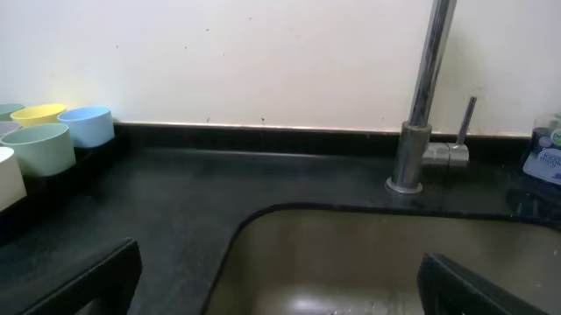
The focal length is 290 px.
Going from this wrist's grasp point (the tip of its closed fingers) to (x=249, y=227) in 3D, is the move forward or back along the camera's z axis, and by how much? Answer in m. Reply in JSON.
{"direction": "forward", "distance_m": 0.249}

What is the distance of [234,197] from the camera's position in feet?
1.298

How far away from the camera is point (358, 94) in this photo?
1.509 feet

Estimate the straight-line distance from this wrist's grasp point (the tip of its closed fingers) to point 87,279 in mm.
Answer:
55

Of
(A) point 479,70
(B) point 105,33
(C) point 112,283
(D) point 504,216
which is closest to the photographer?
(C) point 112,283

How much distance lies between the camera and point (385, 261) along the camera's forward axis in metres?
0.379

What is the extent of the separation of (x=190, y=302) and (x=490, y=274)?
1.219ft

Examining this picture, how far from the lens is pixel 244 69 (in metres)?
0.465

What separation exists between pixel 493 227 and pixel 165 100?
1.727ft

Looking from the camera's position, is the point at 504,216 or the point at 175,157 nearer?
the point at 504,216

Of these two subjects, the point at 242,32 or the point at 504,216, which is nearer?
the point at 504,216

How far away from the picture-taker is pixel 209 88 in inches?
19.18

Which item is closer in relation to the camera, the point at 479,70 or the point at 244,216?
the point at 244,216

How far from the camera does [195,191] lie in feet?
1.351

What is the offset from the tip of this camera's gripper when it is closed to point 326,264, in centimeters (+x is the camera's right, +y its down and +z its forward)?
(6.4, 10.8, 29.4)

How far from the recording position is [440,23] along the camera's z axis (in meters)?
0.314

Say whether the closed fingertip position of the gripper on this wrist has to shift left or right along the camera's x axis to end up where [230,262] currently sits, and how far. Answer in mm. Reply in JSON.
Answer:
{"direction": "left", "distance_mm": 52}

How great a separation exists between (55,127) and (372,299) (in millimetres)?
521

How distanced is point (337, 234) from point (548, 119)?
1.175 feet

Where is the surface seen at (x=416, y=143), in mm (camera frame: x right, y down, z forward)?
(175, -22, 364)

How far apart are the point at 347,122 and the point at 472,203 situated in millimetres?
213

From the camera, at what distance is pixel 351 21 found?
41.5 cm

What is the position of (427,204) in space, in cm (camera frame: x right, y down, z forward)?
(19.2, 5.7, 37.0)

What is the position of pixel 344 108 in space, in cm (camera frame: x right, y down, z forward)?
(10.7, -8.5, 47.3)

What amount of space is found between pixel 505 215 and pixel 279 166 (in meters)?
0.306

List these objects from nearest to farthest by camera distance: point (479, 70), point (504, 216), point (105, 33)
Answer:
point (504, 216) < point (479, 70) < point (105, 33)

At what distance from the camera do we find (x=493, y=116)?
44.6 cm
